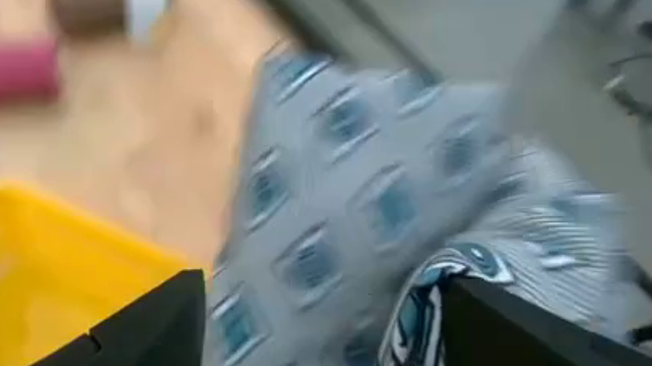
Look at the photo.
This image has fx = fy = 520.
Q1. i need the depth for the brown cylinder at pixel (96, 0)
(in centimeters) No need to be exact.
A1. 44

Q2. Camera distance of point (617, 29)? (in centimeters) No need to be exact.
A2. 239

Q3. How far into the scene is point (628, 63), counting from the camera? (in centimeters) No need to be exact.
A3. 224

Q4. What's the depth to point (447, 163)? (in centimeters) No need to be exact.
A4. 14

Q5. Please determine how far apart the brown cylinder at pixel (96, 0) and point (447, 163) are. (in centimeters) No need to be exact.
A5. 40

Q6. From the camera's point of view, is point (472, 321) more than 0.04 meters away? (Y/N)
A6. Y

